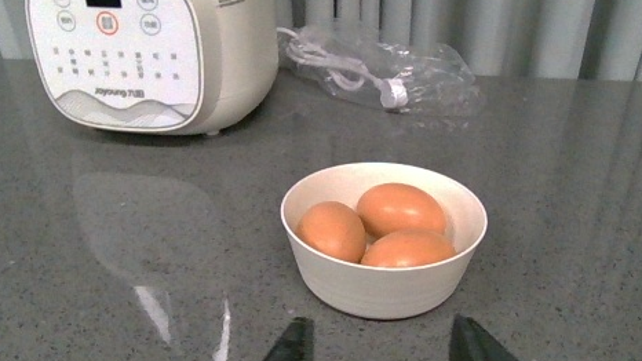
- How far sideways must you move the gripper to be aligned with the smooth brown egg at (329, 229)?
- left: 0.007 m
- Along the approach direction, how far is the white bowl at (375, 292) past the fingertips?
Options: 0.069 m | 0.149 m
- 0.149 m
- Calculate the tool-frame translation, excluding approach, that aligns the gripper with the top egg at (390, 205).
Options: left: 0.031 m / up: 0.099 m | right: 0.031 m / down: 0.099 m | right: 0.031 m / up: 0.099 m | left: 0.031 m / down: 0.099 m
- right: 0.031 m / down: 0.099 m
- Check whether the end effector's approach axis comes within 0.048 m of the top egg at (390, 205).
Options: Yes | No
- No
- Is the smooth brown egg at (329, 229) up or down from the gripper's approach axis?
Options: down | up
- down
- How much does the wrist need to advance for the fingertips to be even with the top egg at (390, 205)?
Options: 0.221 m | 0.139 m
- 0.221 m
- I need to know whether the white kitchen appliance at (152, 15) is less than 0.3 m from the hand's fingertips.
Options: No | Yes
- No
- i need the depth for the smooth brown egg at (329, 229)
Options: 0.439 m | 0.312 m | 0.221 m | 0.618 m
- 0.312 m
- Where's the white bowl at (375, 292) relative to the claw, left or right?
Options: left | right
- right
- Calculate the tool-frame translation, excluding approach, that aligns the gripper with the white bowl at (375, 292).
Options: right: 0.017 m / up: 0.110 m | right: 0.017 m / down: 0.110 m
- right: 0.017 m / down: 0.110 m
